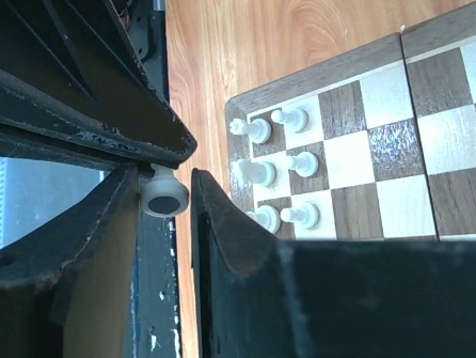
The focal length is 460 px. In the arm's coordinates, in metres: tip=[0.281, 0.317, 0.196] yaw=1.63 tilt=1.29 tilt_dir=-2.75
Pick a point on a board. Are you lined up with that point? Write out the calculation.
Board: at (457, 146)
Spot straight below the gripper: (162, 175)
Error right in the picture ≈ 0.039 m
Error up in the picture ≈ 0.024 m
Picture right, in the arm's axes = (cos(yaw), sin(yaw)) = (cos(1.63), sin(1.63)) = (-0.059, 0.998)
Picture up, in the arm's axes = (-sin(yaw), cos(yaw)) = (-0.998, -0.059)
Move = error right × picture right + error up × picture up = 0.039 × (-0.059, 0.998) + 0.024 × (-0.998, -0.059) = (-0.026, 0.038) m
Target = tip + move = (0.281, 0.317) + (-0.026, 0.038) = (0.255, 0.355) m
Distance to move = √((-0.026)² + 0.038²) = 0.046 m
Lined up (within 0.02 m)? 0.046 ≥ 0.02, so no
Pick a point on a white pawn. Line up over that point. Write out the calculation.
White pawn: at (256, 128)
Spot straight below the gripper: (162, 175)
Error right in the picture ≈ -0.083 m (measured in the arm's xy plane; from this camera angle, the point appears right of the landing spot)
Error up in the picture ≈ 0.056 m
Picture right, in the arm's axes = (cos(yaw), sin(yaw)) = (cos(1.63), sin(1.63)) = (-0.059, 0.998)
Picture up, in the arm's axes = (-sin(yaw), cos(yaw)) = (-0.998, -0.059)
Move = error right × picture right + error up × picture up = -0.083 × (-0.059, 0.998) + 0.056 × (-0.998, -0.059) = (-0.051, -0.086) m
Target = tip + move = (0.281, 0.317) + (-0.051, -0.086) = (0.230, 0.231) m
Distance to move = √((-0.051)² + (-0.086)²) = 0.100 m
Lined up before the move (within 0.02 m)? 0.100 ≥ 0.02, so no
